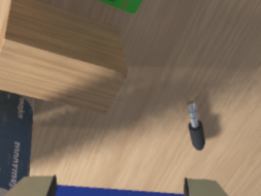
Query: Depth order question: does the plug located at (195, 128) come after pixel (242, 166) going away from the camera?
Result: No
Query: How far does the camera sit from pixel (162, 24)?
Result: 276 mm
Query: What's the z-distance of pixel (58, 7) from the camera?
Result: 255 mm
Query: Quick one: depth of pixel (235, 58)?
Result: 307 mm
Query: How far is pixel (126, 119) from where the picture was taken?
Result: 336 mm
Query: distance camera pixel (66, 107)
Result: 317 mm
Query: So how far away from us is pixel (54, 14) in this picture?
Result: 246 mm
